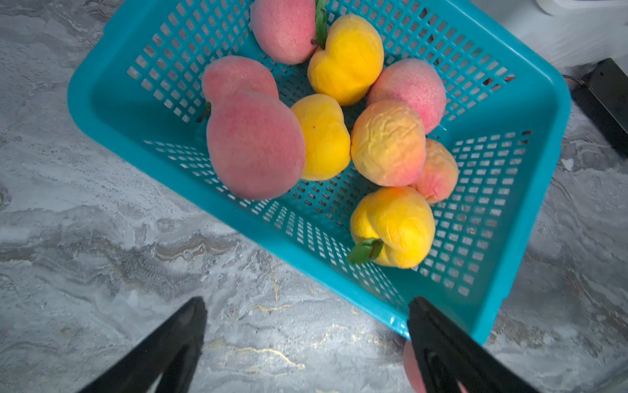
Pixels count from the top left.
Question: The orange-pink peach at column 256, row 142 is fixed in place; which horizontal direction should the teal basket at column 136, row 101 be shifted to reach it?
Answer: right

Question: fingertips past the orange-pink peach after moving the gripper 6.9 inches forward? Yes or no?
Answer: yes

